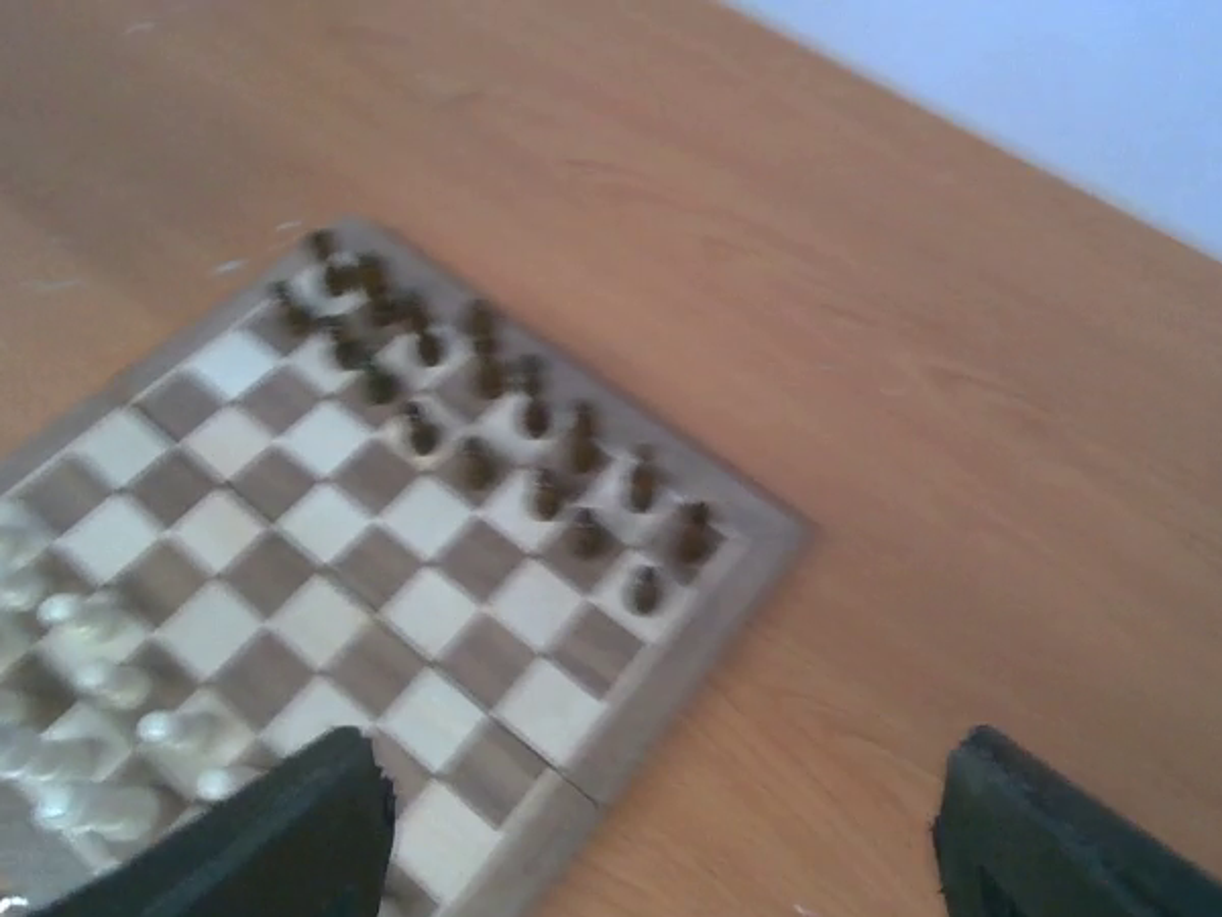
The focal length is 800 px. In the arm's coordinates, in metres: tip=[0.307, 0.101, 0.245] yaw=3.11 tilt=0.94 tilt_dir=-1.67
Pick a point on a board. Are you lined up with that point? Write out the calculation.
Board: pixel (310, 575)
Spot straight below the gripper: (611, 867)
Error right in the image ~ -0.125 m
Error up in the image ~ 0.104 m
Image right, in the arm's axes = (cos(yaw), sin(yaw)) = (cos(3.11), sin(3.11)) = (-1.000, 0.032)
Image up, in the arm's axes = (-sin(yaw), cos(yaw)) = (-0.032, -1.000)
Move = error right * image right + error up * image up = -0.125 * (-1.000, 0.032) + 0.104 * (-0.032, -1.000) = (0.122, -0.108) m
New position = tip + move = (0.307, 0.101) + (0.122, -0.108) = (0.429, -0.007) m
Distance to move = sqrt(0.122**2 + (-0.108)**2) = 0.163 m
Lined up (within 0.02 m)? 0.163 >= 0.02, so no
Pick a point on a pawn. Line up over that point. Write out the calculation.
Pawn: pixel (422, 433)
Spot straight below the gripper: (611, 867)
Error right in the image ~ -0.086 m
Error up in the image ~ 0.163 m
Image right, in the arm's axes = (cos(yaw), sin(yaw)) = (cos(3.11), sin(3.11)) = (-1.000, 0.032)
Image up, in the arm's axes = (-sin(yaw), cos(yaw)) = (-0.032, -1.000)
Move = error right * image right + error up * image up = -0.086 * (-1.000, 0.032) + 0.163 * (-0.032, -1.000) = (0.081, -0.166) m
New position = tip + move = (0.307, 0.101) + (0.081, -0.166) = (0.388, -0.065) m
Distance to move = sqrt(0.081**2 + (-0.166)**2) = 0.185 m
Already lined up (within 0.02 m)? 0.185 >= 0.02, so no
